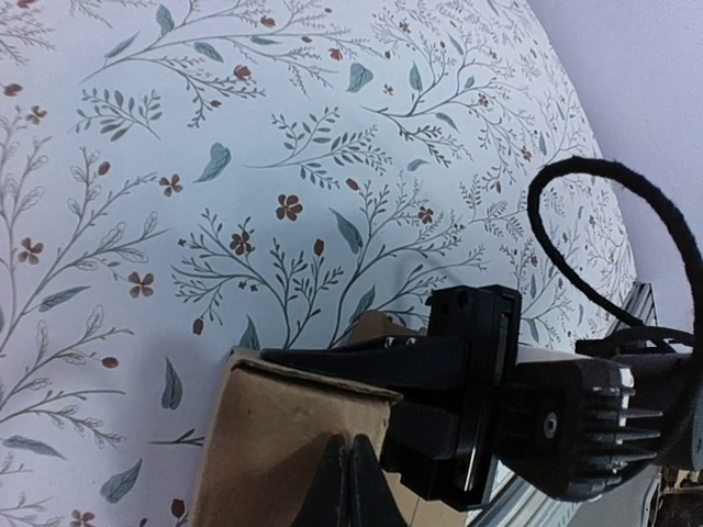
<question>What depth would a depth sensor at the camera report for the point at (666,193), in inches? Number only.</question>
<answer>18.2</answer>
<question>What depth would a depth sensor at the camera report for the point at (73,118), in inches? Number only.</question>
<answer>6.2</answer>
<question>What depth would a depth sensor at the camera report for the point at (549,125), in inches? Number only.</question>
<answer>16.0</answer>
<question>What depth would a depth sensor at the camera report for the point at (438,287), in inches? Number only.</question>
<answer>10.4</answer>
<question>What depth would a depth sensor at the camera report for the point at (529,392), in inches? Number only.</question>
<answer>4.0</answer>
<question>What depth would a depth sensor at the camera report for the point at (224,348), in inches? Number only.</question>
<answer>7.2</answer>
